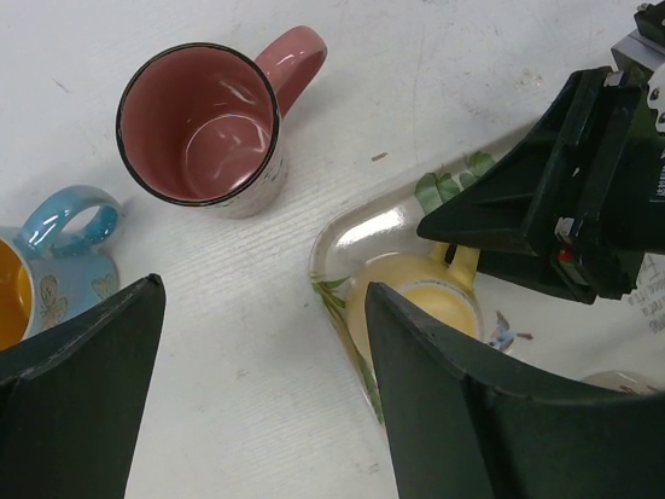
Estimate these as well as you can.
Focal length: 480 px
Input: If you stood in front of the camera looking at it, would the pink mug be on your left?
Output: no
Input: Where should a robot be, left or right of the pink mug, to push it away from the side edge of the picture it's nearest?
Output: left
